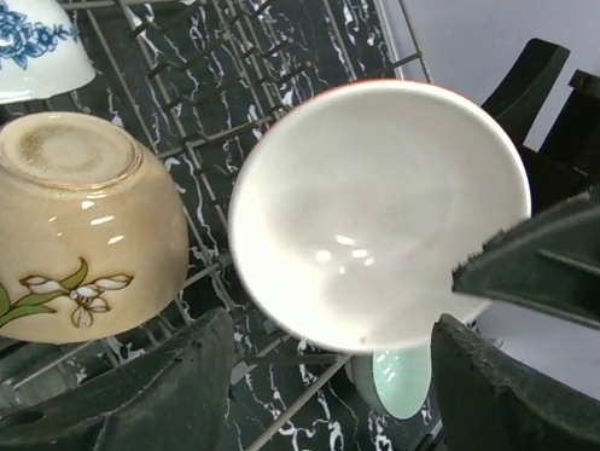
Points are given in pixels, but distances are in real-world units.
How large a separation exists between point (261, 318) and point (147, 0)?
270mm

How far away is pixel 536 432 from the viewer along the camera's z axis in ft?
0.221

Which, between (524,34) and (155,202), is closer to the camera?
(155,202)

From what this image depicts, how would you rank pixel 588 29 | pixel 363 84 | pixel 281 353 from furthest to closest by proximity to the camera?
pixel 588 29
pixel 281 353
pixel 363 84

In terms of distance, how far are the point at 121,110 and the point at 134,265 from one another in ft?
0.674

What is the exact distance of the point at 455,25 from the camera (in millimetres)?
709

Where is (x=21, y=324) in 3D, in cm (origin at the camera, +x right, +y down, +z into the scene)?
(-11.6, 4.1, 22.2)

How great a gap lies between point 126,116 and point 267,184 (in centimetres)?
24.3

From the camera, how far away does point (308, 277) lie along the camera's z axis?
226mm

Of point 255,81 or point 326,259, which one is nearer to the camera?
point 326,259

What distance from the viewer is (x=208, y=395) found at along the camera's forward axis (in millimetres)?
119

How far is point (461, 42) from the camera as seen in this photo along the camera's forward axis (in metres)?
0.712

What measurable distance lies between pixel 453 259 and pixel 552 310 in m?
0.046

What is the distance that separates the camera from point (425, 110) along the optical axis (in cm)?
18.7

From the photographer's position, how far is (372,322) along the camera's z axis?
0.222m

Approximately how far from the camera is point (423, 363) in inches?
21.13

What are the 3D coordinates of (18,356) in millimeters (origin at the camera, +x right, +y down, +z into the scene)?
(-170, 80, 324)

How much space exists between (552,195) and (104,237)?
20.6 centimetres

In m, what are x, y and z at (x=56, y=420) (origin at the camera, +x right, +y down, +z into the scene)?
(-0.033, 0.027, 0.072)

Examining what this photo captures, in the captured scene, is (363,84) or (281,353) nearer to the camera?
(363,84)

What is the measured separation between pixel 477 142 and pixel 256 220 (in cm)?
8.9

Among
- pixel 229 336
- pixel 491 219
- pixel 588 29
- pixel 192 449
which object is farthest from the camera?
pixel 588 29

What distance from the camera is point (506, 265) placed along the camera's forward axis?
0.644 feet
